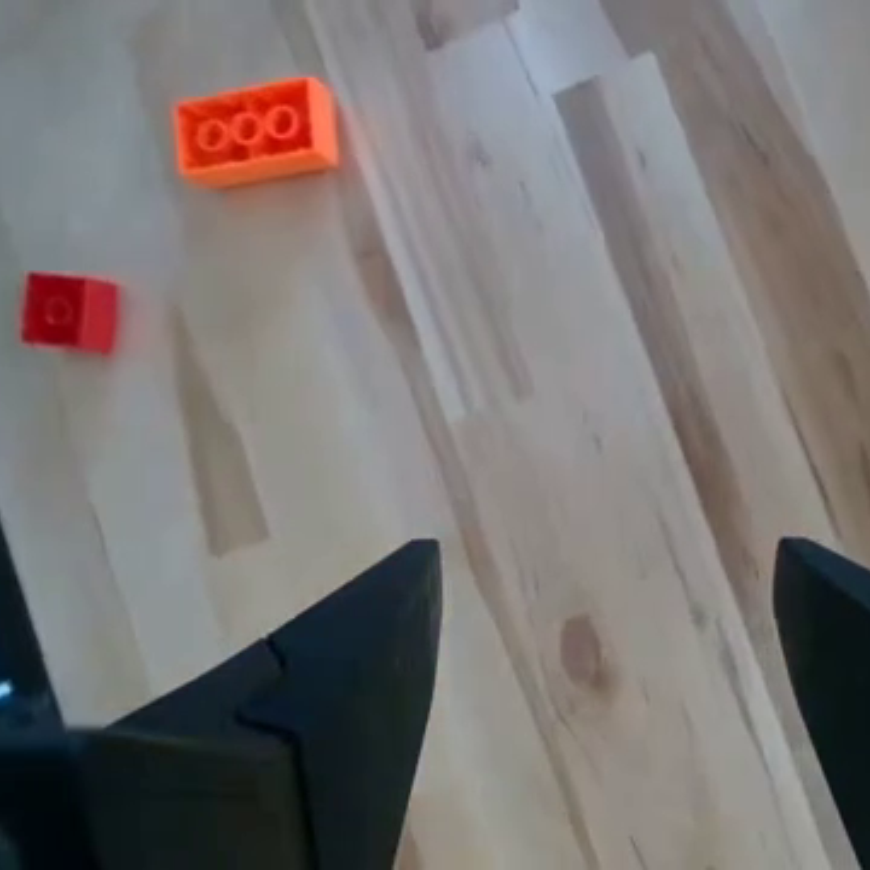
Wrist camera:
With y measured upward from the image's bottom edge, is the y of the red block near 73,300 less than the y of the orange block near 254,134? yes
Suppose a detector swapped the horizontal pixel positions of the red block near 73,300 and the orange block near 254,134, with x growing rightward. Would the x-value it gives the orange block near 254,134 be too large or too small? too small
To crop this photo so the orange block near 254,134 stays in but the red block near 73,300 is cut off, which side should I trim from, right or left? left
